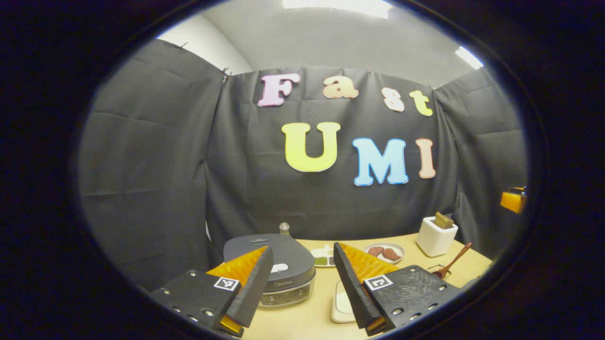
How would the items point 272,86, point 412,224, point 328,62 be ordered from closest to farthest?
point 412,224
point 272,86
point 328,62

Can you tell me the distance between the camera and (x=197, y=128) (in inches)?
31.69

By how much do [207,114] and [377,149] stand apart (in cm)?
120.3

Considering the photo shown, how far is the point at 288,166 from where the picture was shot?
33.84 inches

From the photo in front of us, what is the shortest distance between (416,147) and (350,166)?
0.51m

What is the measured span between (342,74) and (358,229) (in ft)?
4.05

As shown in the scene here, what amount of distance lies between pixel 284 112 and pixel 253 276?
3.213ft

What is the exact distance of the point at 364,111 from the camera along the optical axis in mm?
843

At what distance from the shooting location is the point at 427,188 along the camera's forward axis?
751mm

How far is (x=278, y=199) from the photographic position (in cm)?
84.9

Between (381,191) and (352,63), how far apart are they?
2.37m

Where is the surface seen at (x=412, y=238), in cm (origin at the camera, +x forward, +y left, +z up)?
(60.9, -63.1, -44.2)

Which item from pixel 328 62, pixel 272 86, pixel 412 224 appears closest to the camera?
pixel 412 224

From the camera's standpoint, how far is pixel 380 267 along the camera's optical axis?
83 mm

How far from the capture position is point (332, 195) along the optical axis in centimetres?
81.9

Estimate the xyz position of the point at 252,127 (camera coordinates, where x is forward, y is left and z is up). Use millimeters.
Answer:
(918, 335, 320)

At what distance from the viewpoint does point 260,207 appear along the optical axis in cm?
85.7

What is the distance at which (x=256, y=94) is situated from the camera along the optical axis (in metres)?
0.94

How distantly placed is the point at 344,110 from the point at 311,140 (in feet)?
1.04

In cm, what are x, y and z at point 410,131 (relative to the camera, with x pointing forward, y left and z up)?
(79.6, -72.5, 29.8)

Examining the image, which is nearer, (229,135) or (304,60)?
(229,135)

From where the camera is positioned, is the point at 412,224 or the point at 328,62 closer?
the point at 412,224

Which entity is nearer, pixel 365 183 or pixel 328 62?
pixel 365 183
